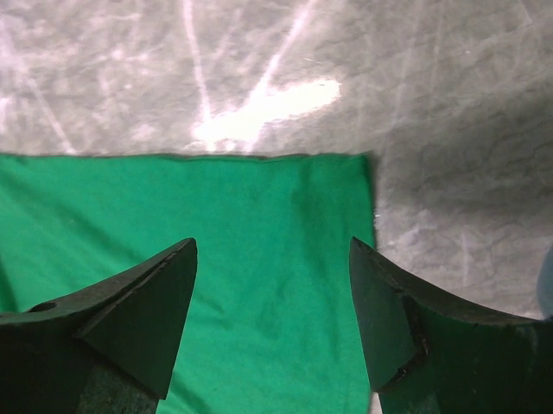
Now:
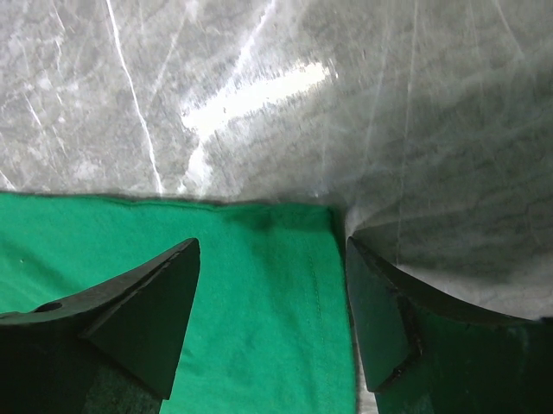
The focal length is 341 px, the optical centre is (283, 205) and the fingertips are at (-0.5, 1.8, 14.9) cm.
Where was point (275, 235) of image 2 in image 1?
[314, 183]
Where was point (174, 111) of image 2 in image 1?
[232, 76]
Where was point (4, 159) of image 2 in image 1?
[69, 125]
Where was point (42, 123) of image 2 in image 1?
[111, 90]
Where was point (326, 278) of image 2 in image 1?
[356, 224]
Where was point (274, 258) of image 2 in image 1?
[310, 205]
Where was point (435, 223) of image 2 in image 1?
[455, 169]
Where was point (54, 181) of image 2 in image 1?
[112, 144]
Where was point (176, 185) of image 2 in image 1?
[227, 142]
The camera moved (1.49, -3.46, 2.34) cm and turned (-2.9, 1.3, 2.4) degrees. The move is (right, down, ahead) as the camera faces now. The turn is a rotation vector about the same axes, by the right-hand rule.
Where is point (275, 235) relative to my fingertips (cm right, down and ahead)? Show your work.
Same point in image 1: (314, 183)
Lens distortion: small
Without the rotation = (314, 183) rotated by (2.9, -1.3, -2.4) degrees = (305, 165)
Parallax in y = 165 - 235 = -70 px
Pixels from centre = 165 - 205 = -40 px
Depth = (focal length · move down - pixels from centre · move ahead) / parallax = (341 · (-3.46) - (-40) · 2.34) / (-70) = (-1179.86 - (-93.6)) / (-70) = -1086.26 / (-70) = 15.5 cm
Right of the camera = (x - centre x) · depth / focal length = (275 - 283) · 15.5 / 341 = -0.4 cm
Down from the camera = (y - centre y) · depth / focal length = (235 - 205) · 15.5 / 341 = 1.4 cm
Offset = (right, down, depth) - fingertips = (-0.4, 1.4, 15.5) - (-0.5, 1.8, 14.9) = (0.1, -0.4, 0.6) cm
Would closing now pinch that exact spot? maybe
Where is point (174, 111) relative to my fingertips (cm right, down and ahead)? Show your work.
Same point in image 1: (232, 76)
Lens distortion: small
Without the rotation = (232, 76) rotated by (2.9, -1.3, -2.4) degrees = (217, 58)
Parallax in y = 58 - 111 = -53 px
Pixels from centre = 58 - 205 = -147 px
Depth = (focal length · move down - pixels from centre · move ahead) / parallax = (341 · (-3.46) - (-147) · 2.34) / (-53) = (-1179.86 - (-343.98)) / (-53) = -835.88 / (-53) = 15.8 cm
Right of the camera = (x - centre x) · depth / focal length = (174 - 283) · 15.8 / 341 = -5.1 cm
Down from the camera = (y - centre y) · depth / focal length = (111 - 205) · 15.8 / 341 = -4.4 cm
Offset = (right, down, depth) - fingertips = (-5.1, -4.4, 15.8) - (-0.5, 1.8, 14.9) = (-4.6, -6.2, 0.9) cm
Would closing now pinch that exact spot? no
